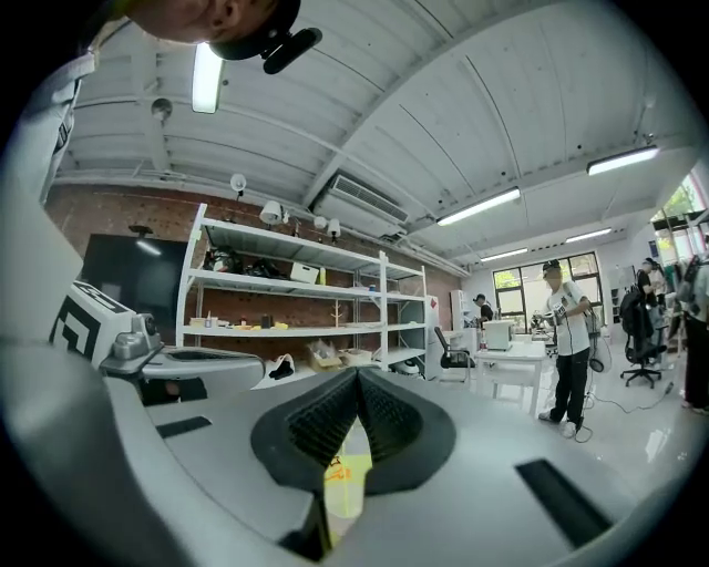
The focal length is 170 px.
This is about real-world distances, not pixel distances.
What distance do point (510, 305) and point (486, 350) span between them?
4532 millimetres

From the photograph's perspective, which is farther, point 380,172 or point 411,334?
point 411,334

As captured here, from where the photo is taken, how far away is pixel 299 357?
210.2 cm

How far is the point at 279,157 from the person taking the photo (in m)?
1.68

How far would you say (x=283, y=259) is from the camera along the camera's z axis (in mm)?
2081

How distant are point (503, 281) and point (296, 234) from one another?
607.3cm

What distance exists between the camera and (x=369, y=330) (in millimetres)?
1974

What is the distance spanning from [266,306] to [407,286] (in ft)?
9.08

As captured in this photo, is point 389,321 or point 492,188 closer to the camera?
point 492,188

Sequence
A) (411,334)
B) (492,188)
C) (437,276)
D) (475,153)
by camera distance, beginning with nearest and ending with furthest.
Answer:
(475,153) → (492,188) → (411,334) → (437,276)

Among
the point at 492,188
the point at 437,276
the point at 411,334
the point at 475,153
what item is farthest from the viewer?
the point at 437,276

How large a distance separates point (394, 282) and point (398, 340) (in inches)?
47.25

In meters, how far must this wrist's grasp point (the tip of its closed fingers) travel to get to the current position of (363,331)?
1.90

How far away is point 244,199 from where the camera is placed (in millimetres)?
1876

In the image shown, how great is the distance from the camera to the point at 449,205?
257.6 centimetres

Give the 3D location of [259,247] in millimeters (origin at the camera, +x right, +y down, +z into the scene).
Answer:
(-1080, -412, 1686)

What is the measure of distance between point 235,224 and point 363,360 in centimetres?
192.8

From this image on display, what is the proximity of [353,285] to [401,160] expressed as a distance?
1.95 m

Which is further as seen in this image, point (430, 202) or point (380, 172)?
point (430, 202)

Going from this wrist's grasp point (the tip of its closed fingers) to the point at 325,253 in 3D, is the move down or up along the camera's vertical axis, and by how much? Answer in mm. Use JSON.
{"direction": "up", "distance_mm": 416}

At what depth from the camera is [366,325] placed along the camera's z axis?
2.11m

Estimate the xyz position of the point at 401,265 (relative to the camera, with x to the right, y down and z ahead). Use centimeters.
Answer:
(101.6, -43.6, 369.9)

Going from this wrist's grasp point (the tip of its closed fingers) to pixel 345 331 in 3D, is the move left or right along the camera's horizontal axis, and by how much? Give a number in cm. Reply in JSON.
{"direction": "left", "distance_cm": 12.2}

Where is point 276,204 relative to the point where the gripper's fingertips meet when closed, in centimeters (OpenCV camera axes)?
(-83.4, -89.3, 144.7)

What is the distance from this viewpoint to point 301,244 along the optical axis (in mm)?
1625

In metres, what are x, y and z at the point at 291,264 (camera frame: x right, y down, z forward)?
(-0.876, -0.274, 2.161)

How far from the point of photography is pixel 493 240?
11.564 ft
